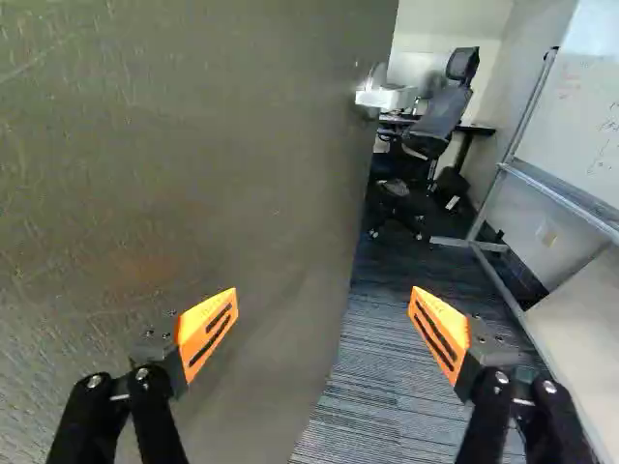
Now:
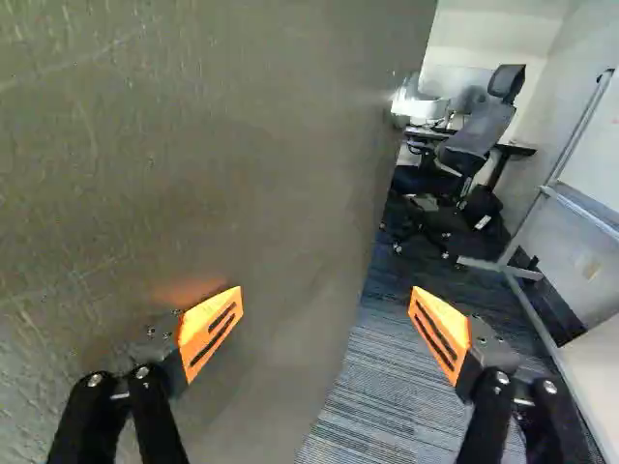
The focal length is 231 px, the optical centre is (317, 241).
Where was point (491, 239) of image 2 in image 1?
[459, 217]
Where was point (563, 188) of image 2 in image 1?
[519, 164]
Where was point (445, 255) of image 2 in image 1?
[418, 237]
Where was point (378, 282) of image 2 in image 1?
[358, 268]
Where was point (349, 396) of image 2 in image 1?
[335, 377]
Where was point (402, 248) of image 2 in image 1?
[379, 234]
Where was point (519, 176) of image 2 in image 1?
[481, 155]
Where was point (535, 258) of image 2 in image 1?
[500, 232]
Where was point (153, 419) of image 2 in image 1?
on the gripper
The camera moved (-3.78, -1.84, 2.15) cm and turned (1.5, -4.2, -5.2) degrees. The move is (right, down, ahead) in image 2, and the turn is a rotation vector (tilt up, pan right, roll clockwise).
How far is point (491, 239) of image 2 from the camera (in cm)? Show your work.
In image 1: (459, 217)
Lens distortion: small
Without the rotation = (459, 217) rotated by (-1.5, 4.2, 5.2) degrees = (485, 236)
Disparity in x = 485 − 491 = -6 px, too small to triangulate
Estimated depth ≈ 207.9 cm
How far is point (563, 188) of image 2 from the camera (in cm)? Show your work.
In image 1: (519, 164)
Lens distortion: too large to triangulate
Estimated depth ≈ 115.8 cm
